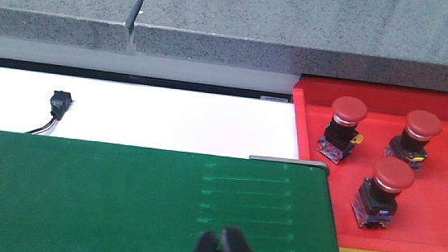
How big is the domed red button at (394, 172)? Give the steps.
True size ≈ 3.4 cm
Edge pixels: (381, 186), (405, 162)
Size in the image = √((405 − 381)² + (186 − 162)²) = 34 px
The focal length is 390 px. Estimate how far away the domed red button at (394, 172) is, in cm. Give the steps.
Depth = focal length × true size ÷ size in the image = 390 × 3.4 ÷ 34 = 39.0 cm
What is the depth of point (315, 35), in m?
0.493
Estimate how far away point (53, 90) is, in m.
0.524
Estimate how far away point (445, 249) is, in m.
0.374
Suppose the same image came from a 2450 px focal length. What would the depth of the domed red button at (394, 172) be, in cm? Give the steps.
Depth = focal length × true size ÷ size in the image = 2450 × 3.4 ÷ 34 = 245.0 cm
